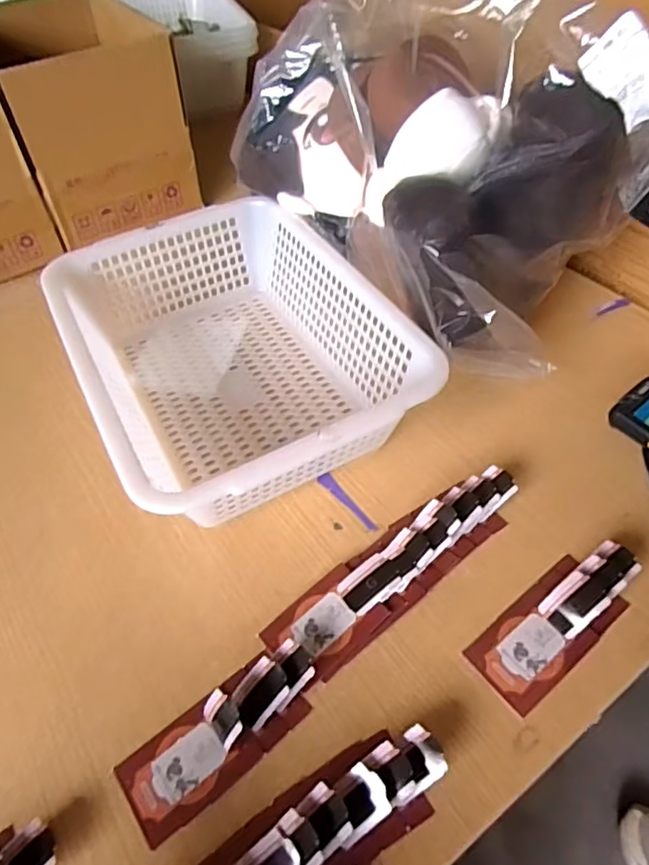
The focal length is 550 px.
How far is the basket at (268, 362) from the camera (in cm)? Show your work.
Edge pixels: (121, 488), (438, 346)
Actual span ≈ 32.9 cm
Span in the image = √((438 − 121)² + (488 − 346)²) = 347 px
Depth = focal length × actual span / span in the image = 550 × 32.9 / 347 = 52.1 cm
